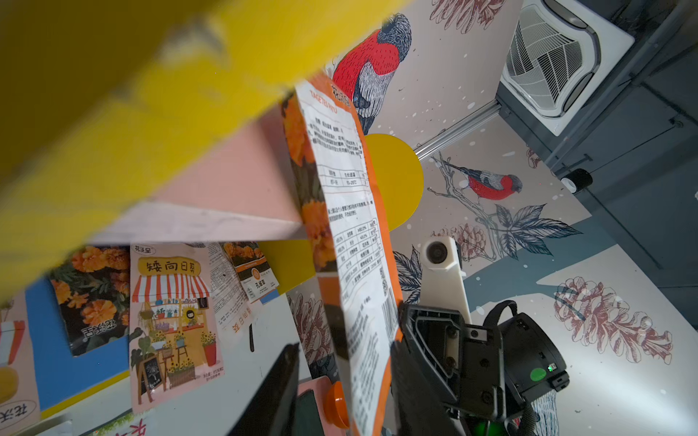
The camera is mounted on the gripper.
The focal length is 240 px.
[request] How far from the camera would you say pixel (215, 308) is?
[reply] approximately 36.6 cm
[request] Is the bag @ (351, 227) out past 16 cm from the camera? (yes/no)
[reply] no
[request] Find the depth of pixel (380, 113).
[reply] approximately 68.1 cm
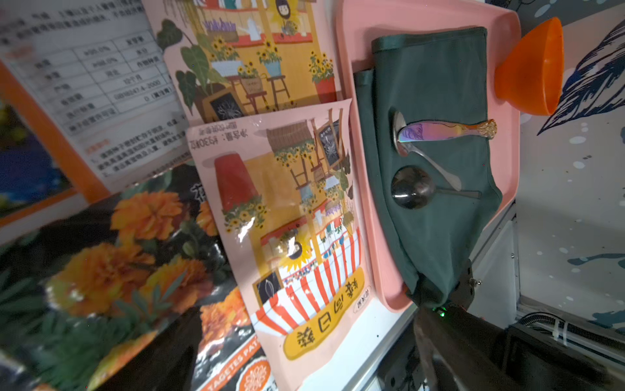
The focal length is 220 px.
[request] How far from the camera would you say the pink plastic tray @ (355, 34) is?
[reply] approximately 16.6 cm
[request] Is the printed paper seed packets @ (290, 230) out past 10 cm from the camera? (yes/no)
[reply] yes
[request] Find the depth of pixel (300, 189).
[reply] approximately 14.6 cm
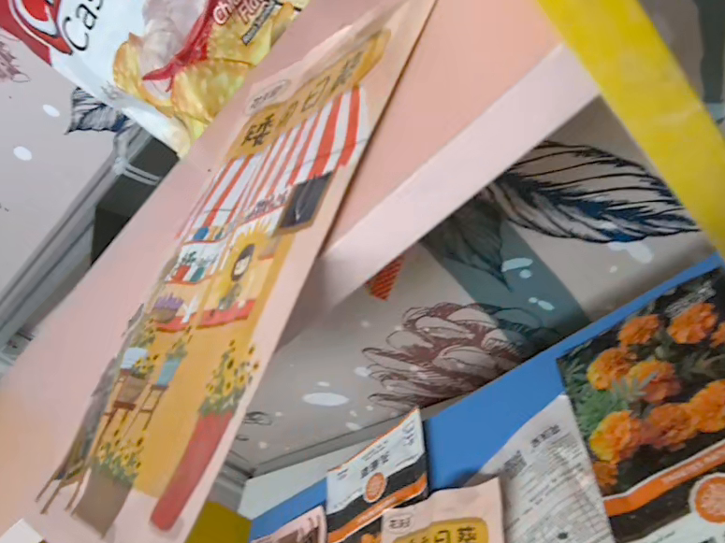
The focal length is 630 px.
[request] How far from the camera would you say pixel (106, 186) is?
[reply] approximately 53.3 cm
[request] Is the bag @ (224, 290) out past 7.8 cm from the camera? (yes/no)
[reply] yes
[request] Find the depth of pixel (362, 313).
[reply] approximately 70.0 cm
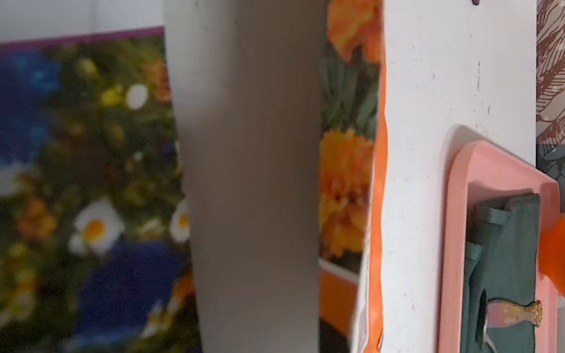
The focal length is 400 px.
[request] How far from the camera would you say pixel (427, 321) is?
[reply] approximately 21.5 cm
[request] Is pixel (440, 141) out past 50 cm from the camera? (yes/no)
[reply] no
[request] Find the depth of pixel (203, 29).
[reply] approximately 10.9 cm
